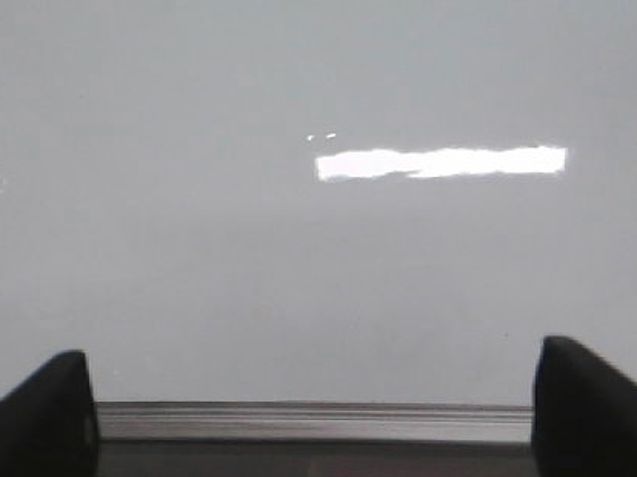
What depth would a depth sensor at the camera report for the spot at pixel (506, 17)?

Looks like 34.5 cm.

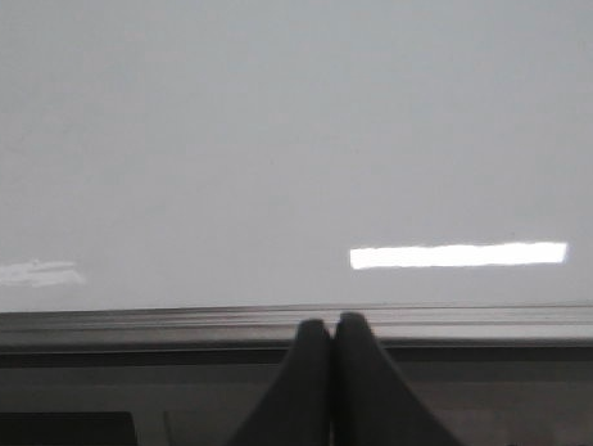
What depth would a depth sensor at the camera report for the spot at pixel (272, 160)?

Looks like 33.1 cm.

